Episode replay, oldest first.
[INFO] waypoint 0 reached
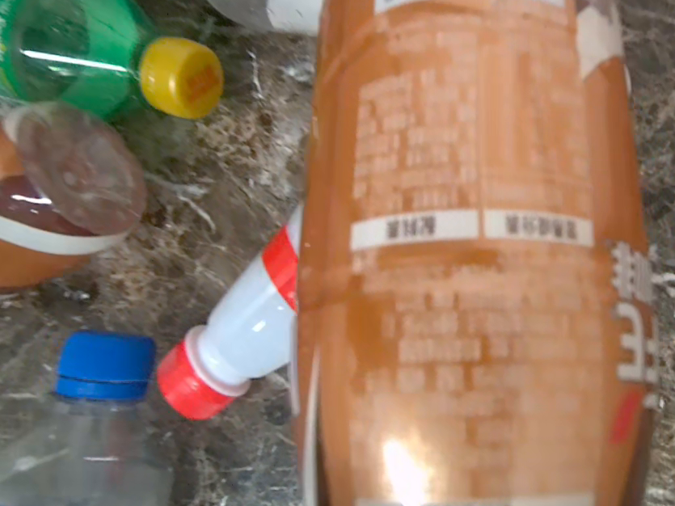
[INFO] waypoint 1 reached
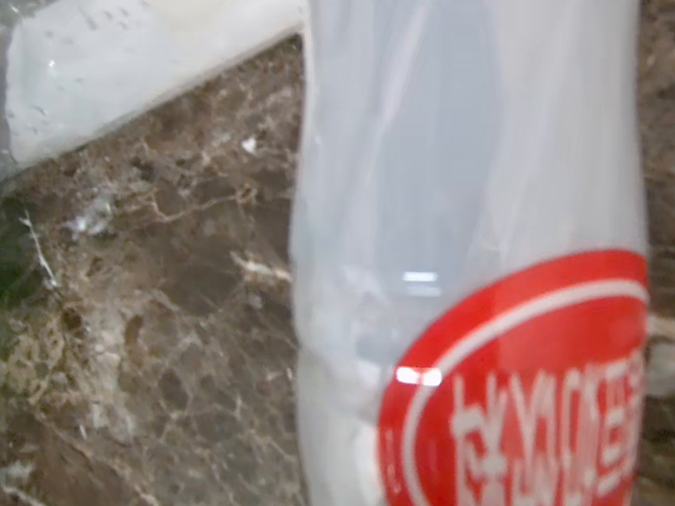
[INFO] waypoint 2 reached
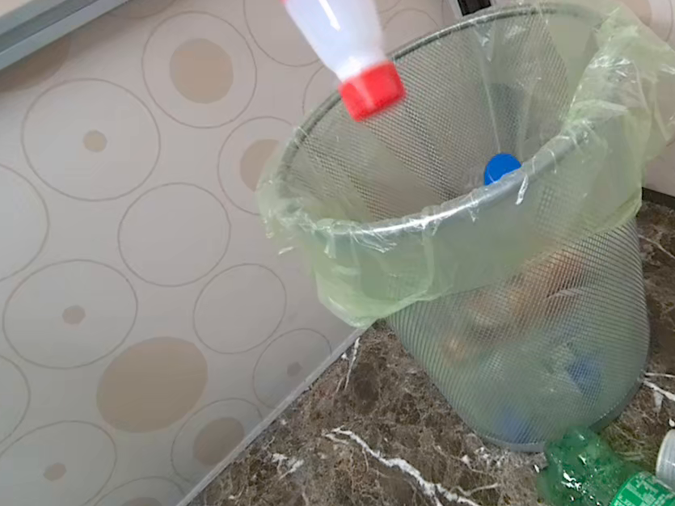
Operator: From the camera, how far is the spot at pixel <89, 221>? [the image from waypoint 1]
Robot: I'd say 0.176 m.
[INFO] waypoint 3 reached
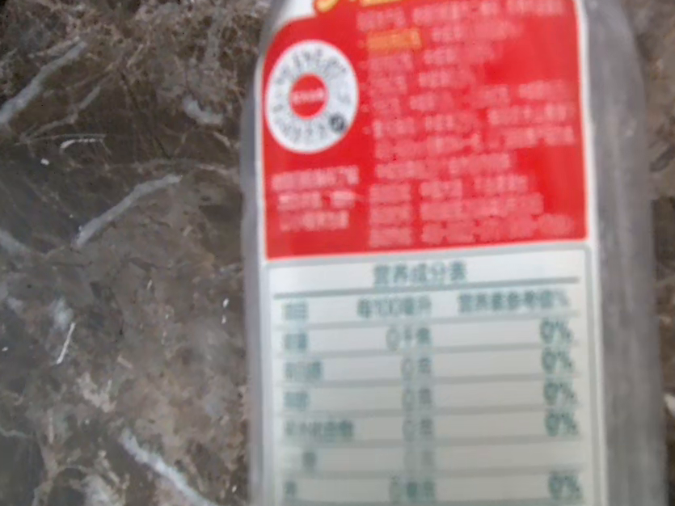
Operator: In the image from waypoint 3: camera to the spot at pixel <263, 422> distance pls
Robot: Roughly 0.070 m from the viewpoint.
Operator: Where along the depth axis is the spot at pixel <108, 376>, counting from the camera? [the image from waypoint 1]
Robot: It's 0.169 m away.
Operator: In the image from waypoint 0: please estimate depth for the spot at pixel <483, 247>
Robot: It's about 0.064 m away.
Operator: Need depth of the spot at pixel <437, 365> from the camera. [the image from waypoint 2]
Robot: Depth: 0.429 m.
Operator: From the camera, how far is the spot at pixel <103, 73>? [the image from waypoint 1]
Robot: Its depth is about 0.129 m.
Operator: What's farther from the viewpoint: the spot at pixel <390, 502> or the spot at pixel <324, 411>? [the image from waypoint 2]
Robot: The spot at pixel <324, 411>, it's more distant.
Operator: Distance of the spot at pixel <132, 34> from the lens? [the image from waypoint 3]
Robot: About 0.181 m from the camera.
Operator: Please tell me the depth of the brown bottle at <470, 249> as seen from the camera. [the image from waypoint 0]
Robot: That's 0.064 m.
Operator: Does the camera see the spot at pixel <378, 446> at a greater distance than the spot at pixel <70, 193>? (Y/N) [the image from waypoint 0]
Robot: N.
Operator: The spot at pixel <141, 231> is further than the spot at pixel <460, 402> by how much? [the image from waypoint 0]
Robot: Something like 0.221 m.
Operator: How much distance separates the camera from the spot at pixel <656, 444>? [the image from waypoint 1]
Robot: That's 0.091 m.
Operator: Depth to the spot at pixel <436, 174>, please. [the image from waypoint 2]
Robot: The depth is 0.533 m.
